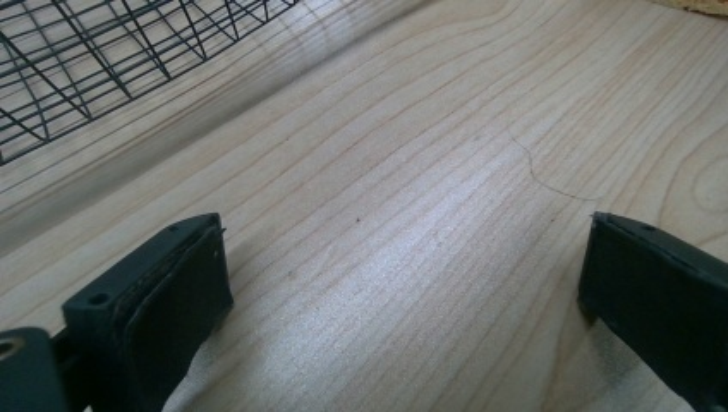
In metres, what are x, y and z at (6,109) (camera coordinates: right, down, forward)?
(-0.122, -0.033, 0.126)

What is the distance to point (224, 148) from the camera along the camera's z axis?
0.12 meters

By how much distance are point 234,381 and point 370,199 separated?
0.191 ft

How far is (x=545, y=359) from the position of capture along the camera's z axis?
0.292ft

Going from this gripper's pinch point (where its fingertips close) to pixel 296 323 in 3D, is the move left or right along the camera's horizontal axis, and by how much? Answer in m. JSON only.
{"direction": "left", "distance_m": 0.027}

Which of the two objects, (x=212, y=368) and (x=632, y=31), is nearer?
(x=212, y=368)

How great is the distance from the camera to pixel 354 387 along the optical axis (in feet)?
0.28

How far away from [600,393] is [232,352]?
0.286 feet

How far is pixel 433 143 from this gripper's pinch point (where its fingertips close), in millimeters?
31

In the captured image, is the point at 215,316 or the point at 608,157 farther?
the point at 608,157

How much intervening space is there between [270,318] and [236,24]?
0.374 feet

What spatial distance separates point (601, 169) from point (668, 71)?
5.6 centimetres

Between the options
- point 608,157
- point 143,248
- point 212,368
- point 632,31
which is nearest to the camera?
point 143,248

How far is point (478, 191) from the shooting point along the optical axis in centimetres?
11.1

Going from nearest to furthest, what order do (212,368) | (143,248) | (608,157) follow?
(143,248)
(212,368)
(608,157)

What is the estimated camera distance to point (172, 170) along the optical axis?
0.376 feet

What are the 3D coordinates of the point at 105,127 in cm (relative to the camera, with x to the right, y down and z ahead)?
(-8.5, -2.6, 12.2)

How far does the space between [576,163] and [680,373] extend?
0.218ft

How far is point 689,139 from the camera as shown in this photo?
0.391 ft

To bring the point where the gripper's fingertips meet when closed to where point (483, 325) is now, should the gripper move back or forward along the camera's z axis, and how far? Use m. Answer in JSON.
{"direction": "back", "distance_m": 0.021}

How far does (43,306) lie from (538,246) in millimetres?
132

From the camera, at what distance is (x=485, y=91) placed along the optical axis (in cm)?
12.9

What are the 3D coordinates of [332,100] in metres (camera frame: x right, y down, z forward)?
(-0.011, -0.036, 0.127)

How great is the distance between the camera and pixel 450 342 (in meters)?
0.09

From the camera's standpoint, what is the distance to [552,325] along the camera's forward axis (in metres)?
0.09

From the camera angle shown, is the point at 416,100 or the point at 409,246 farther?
the point at 416,100

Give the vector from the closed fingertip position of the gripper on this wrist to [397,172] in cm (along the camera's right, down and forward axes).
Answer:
(0.1, -1.8, 0.0)
